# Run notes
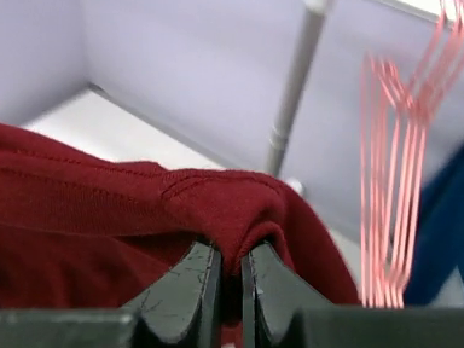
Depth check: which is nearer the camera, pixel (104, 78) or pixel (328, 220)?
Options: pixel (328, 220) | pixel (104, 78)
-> pixel (328, 220)
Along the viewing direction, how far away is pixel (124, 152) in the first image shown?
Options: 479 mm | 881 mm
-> 881 mm
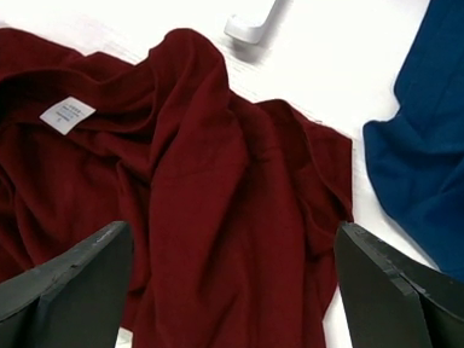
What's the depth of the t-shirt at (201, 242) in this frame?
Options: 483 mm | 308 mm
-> 308 mm
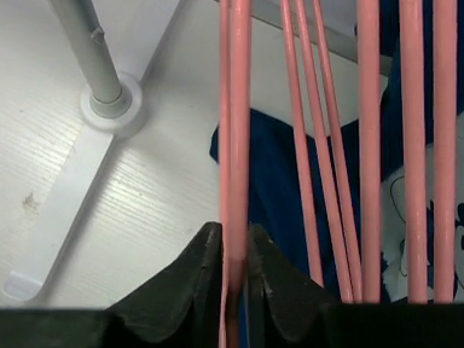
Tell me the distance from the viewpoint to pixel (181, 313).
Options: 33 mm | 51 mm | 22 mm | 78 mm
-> 78 mm
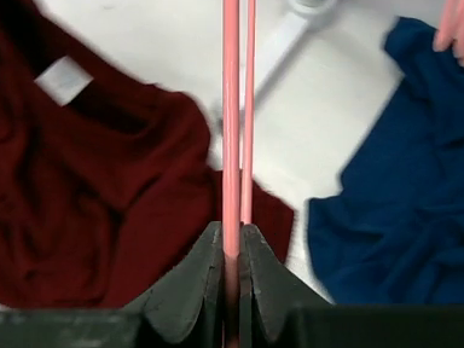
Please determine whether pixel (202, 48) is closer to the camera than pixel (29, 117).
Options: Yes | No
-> No
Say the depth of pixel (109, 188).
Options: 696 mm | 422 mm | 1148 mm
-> 422 mm
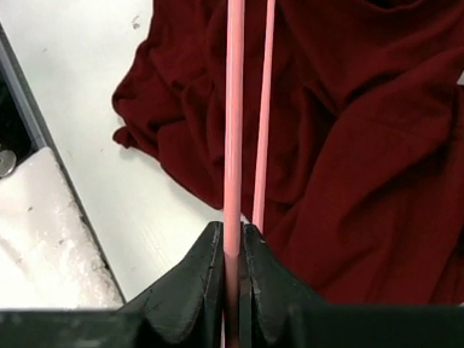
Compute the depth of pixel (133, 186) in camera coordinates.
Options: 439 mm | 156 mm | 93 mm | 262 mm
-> 439 mm
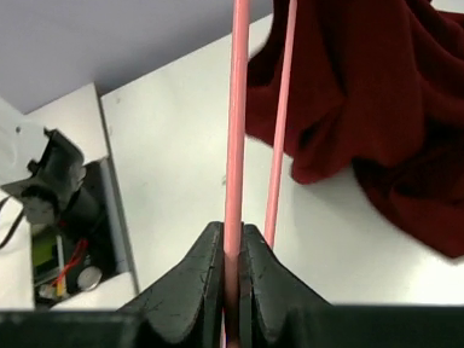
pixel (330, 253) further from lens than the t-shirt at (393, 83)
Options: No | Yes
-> Yes
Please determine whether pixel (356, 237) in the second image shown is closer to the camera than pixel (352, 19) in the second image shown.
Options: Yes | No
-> Yes
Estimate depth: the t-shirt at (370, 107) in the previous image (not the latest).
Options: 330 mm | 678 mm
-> 330 mm
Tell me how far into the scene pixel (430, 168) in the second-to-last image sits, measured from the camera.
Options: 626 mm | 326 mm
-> 326 mm
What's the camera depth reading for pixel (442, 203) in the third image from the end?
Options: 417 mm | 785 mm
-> 417 mm
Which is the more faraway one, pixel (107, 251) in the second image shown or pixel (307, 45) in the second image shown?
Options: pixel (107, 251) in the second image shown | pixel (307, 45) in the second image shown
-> pixel (307, 45) in the second image shown
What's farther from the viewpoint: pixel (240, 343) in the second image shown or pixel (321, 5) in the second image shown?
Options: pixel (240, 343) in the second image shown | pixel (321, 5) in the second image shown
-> pixel (321, 5) in the second image shown
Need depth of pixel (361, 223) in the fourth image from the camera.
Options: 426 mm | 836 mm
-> 426 mm
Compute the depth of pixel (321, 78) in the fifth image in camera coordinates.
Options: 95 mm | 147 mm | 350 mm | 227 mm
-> 350 mm
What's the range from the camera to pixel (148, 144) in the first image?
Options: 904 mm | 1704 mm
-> 904 mm
